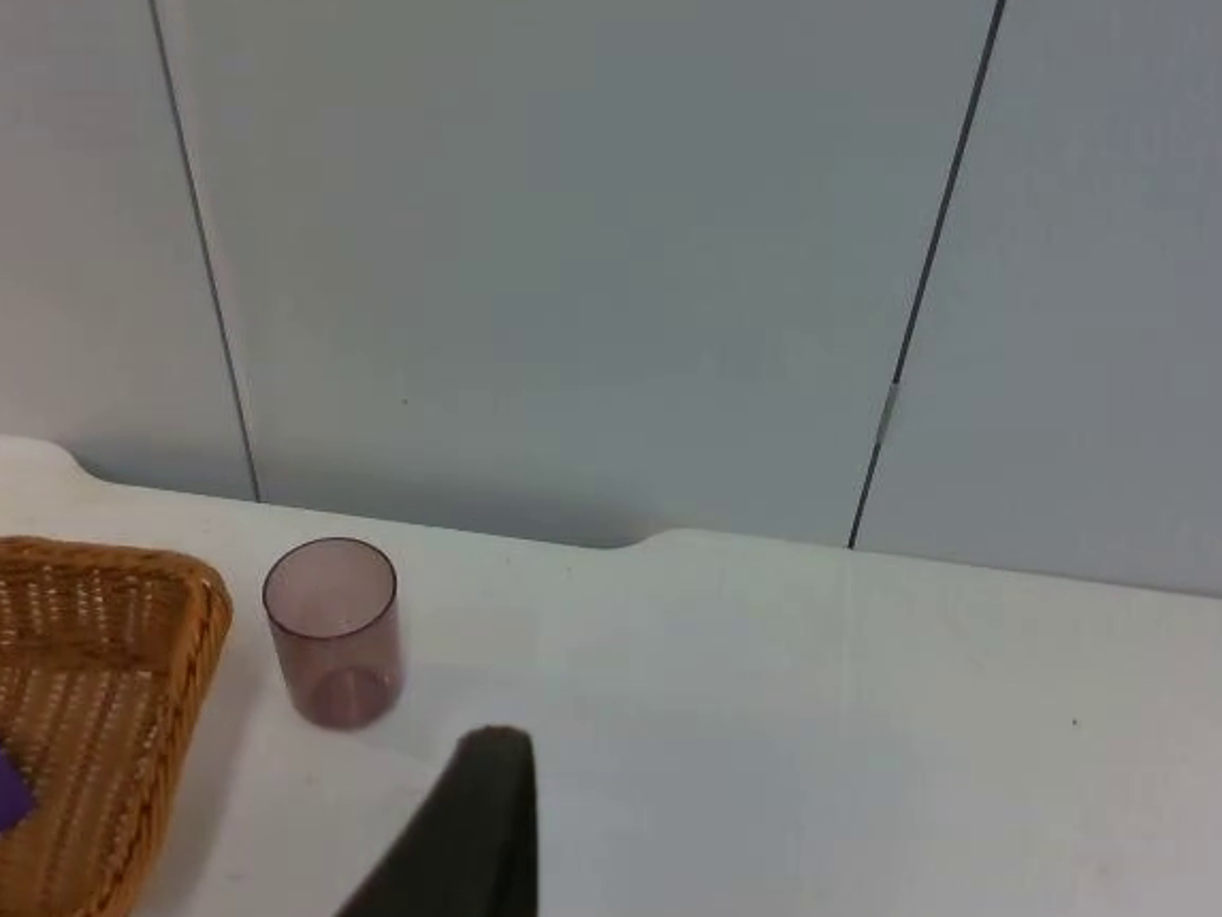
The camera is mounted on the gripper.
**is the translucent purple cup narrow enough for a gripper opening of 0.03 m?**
No

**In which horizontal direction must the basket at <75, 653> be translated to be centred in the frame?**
right

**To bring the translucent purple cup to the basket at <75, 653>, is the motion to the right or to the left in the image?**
left

